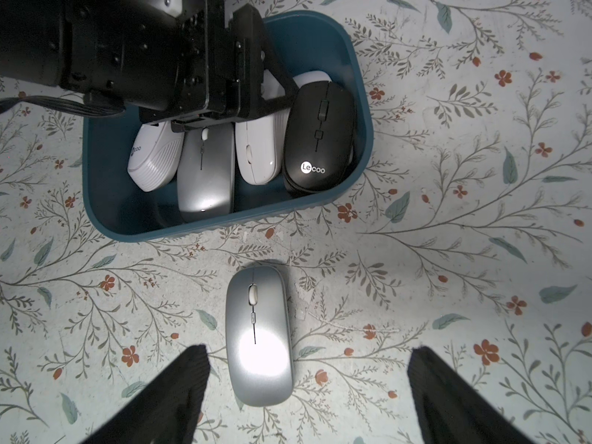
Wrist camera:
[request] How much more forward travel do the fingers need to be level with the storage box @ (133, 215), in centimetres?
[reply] 15.3 centimetres
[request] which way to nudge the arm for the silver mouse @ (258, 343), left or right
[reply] left
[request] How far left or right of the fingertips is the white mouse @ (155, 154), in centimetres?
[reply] 14.6 centimetres to the left
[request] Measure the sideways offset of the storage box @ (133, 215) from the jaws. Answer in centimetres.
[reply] 17.5 centimetres to the left
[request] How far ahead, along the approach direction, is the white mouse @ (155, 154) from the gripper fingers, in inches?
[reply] 6.5 inches
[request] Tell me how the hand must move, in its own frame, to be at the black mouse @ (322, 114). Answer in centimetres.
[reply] 0.7 centimetres to the right, 6.7 centimetres up, 15.6 centimetres forward
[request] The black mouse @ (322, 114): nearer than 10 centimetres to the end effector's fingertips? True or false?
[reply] false
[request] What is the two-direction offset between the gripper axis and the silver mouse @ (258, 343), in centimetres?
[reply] 4.6 centimetres to the left, 9.4 centimetres down
